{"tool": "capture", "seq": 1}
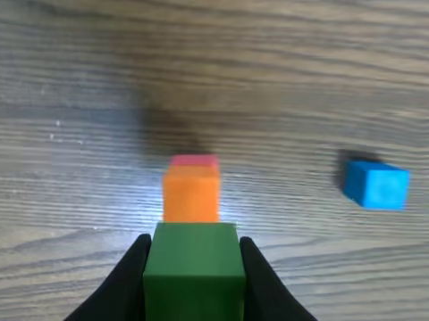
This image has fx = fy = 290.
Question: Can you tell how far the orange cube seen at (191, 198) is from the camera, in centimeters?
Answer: 13.2

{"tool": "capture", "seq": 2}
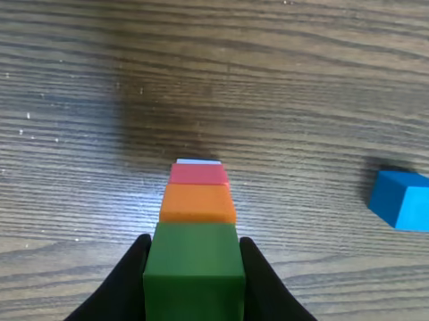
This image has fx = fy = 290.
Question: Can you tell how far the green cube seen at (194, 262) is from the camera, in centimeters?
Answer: 7.6

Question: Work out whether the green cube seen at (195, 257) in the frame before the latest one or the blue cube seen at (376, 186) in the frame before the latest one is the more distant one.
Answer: blue cube

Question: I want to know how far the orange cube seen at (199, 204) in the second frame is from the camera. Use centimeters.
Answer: 10.4

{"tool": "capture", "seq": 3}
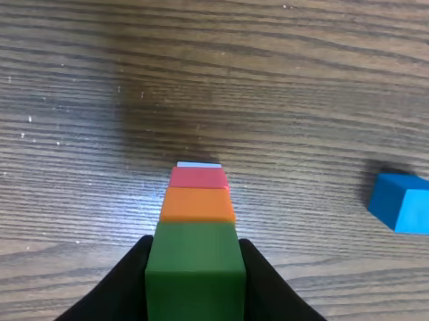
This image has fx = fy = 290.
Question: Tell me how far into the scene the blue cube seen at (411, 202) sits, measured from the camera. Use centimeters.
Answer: 16.2

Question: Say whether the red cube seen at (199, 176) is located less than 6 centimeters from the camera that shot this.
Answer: Nope.

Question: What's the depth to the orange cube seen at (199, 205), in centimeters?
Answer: 10.5

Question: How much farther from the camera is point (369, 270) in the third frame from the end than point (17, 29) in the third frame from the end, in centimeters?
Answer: 5.0

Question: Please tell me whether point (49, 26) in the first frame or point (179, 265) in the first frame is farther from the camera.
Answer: point (49, 26) in the first frame

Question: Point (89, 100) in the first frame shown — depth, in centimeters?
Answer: 19.4

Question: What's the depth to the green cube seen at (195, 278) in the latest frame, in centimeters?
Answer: 7.2

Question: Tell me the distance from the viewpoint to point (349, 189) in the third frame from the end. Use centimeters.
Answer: 21.2

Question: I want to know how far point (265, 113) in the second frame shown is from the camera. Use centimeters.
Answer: 16.8

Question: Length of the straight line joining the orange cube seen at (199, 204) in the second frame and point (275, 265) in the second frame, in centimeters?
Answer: 11.6

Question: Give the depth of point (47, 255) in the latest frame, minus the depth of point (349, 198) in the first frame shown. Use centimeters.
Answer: -3.9

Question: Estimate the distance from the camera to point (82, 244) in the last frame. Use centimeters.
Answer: 18.1

